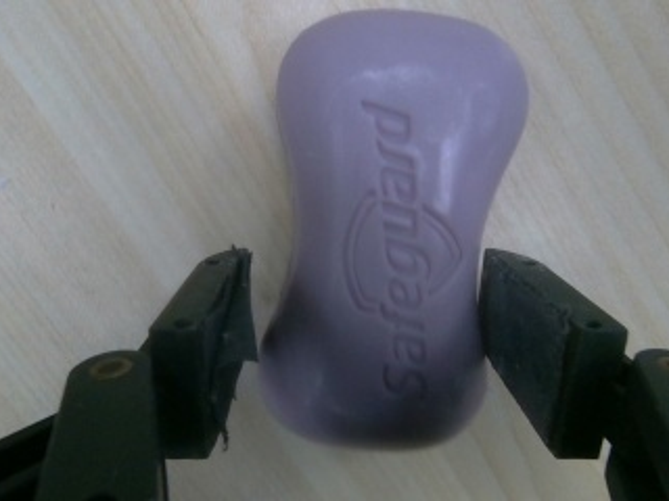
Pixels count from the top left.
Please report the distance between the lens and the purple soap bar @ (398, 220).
Approximately 0.074 meters.
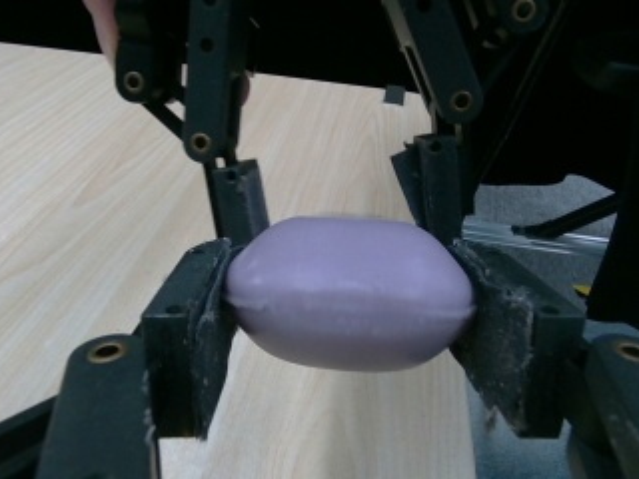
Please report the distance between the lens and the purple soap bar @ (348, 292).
Approximately 0.076 meters.
